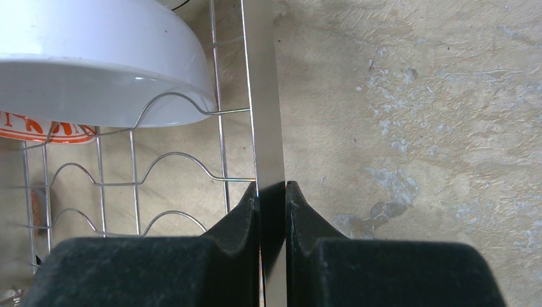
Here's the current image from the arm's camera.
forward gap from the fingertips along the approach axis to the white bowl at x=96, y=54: 15 mm.
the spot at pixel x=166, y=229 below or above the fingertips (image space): Below.
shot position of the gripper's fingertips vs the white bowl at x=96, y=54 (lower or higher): Lower.
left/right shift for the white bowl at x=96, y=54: Left by 67 mm.
